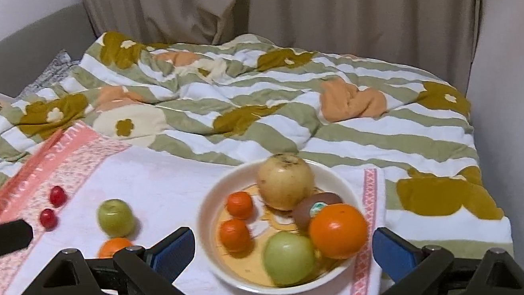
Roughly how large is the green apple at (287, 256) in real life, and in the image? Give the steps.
True size: about 5.5 cm
Endpoints: (279, 231), (297, 284)
Size in pixels = sqrt((297 - 279)^2 + (284 - 231)^2) = 56 px
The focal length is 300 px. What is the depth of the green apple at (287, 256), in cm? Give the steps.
Depth = focal length * true size / size in pixels = 300 * 5.5 / 56 = 29.5 cm
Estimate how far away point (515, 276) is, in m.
0.063
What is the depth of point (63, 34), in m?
1.243
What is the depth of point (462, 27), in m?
1.014
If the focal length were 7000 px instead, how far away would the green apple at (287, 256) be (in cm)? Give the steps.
Depth = focal length * true size / size in pixels = 7000 * 5.5 / 56 = 687.5 cm
